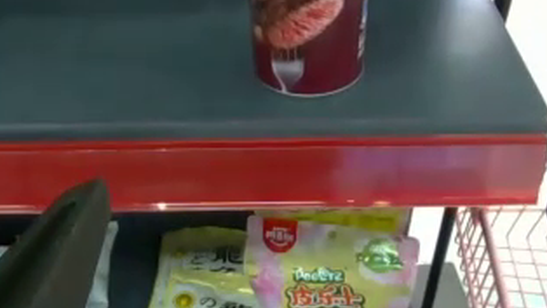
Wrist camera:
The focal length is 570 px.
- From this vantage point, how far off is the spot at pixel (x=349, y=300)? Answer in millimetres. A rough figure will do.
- 554 millimeters.
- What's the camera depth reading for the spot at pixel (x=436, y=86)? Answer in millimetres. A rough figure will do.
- 331 millimeters.
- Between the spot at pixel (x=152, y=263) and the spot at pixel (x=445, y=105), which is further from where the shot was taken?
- The spot at pixel (x=152, y=263).
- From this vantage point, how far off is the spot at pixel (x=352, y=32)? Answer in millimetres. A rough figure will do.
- 307 millimeters.
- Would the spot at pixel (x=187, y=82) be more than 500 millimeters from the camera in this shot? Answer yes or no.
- No.
